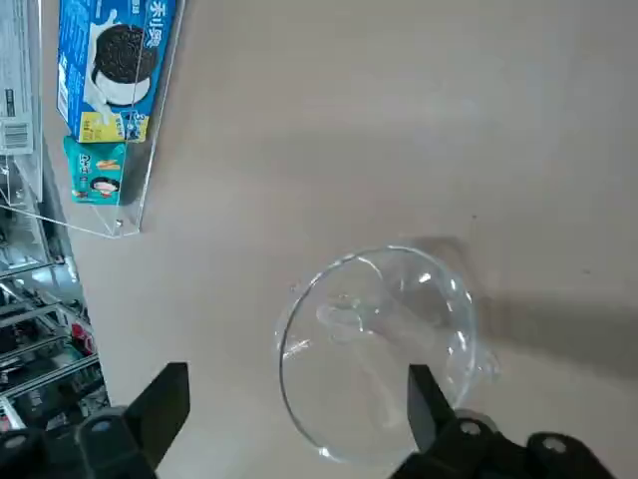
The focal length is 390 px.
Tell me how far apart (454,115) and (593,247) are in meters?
0.093

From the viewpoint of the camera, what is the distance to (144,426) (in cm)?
10.8

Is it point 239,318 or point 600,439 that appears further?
point 239,318

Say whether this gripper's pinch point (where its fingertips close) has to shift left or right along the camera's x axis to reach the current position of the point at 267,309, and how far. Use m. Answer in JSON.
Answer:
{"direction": "left", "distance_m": 0.039}

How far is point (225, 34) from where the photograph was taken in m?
0.296

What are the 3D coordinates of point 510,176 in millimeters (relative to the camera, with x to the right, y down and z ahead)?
(96, -35, 193)

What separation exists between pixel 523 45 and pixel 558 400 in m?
0.180

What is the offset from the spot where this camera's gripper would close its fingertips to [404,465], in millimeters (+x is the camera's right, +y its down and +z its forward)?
(25, -7, -80)

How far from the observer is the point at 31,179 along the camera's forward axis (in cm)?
43.2

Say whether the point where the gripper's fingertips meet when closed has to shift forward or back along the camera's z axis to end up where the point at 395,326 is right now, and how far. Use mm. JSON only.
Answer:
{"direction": "forward", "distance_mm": 105}

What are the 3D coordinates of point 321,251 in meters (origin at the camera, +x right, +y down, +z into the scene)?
(0.001, 0.005, 0.287)

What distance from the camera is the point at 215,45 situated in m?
0.306

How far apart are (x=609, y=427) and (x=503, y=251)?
3.94 inches

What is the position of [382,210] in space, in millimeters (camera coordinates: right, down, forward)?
(39, -22, 245)

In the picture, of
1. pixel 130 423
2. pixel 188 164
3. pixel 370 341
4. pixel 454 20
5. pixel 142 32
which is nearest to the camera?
pixel 130 423

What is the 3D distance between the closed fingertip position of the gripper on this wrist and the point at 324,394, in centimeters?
18.4

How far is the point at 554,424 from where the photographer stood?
209 millimetres

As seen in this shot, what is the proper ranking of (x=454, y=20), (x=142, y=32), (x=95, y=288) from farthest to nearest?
1. (x=95, y=288)
2. (x=142, y=32)
3. (x=454, y=20)

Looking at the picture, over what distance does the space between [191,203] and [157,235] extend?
9.4cm

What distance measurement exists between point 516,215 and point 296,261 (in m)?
0.165

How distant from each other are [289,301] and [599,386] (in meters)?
0.213

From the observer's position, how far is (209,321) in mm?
417

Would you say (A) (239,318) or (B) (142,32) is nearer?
(B) (142,32)

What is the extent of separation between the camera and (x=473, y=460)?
83 mm

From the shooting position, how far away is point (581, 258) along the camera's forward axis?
7.16 inches

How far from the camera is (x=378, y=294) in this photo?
0.264m

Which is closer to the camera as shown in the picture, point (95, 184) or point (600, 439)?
point (600, 439)
